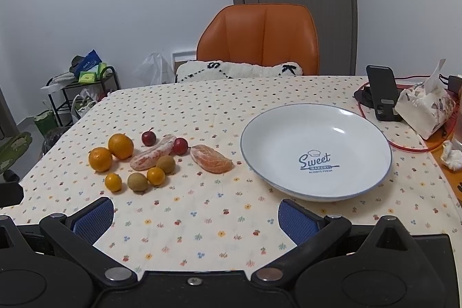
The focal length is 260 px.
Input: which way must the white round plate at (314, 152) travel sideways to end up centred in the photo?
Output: left
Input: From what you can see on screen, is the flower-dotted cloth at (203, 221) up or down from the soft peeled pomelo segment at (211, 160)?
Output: down
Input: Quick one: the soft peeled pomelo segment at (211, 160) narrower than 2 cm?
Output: no
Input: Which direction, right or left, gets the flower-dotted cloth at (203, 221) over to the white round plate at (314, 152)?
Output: right
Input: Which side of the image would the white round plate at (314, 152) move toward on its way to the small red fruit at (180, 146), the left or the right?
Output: left
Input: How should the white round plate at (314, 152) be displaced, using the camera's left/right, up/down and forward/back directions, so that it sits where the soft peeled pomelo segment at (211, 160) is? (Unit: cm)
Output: left 14.9, down 0.9 and forward 0.5
